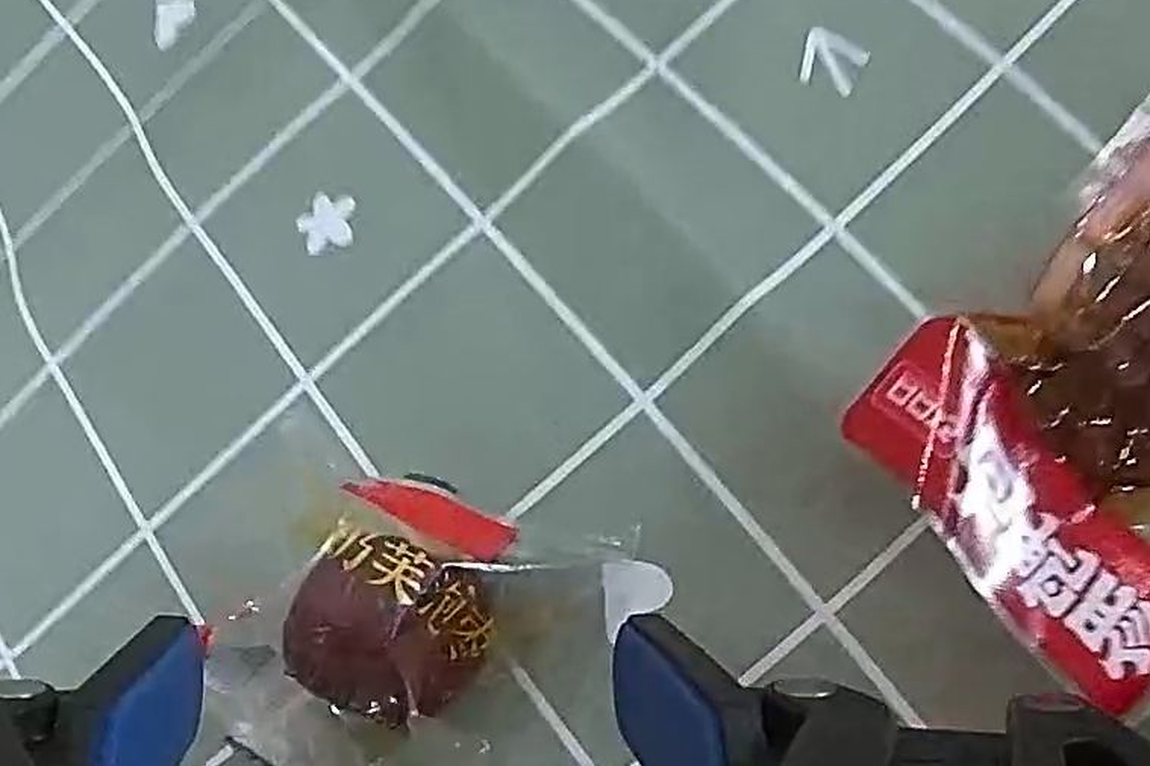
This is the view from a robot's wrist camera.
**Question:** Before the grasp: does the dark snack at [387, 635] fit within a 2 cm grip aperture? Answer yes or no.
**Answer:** No

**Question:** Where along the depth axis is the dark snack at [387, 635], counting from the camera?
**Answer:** 6.9 in

